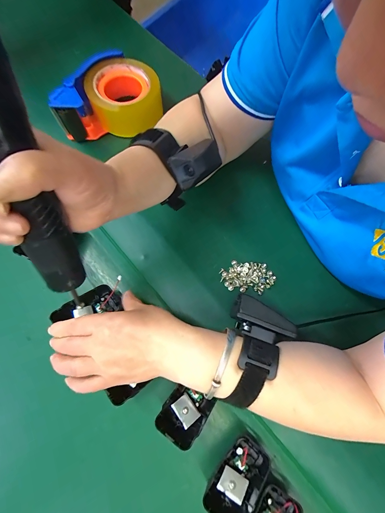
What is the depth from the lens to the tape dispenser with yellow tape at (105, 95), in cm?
37.0
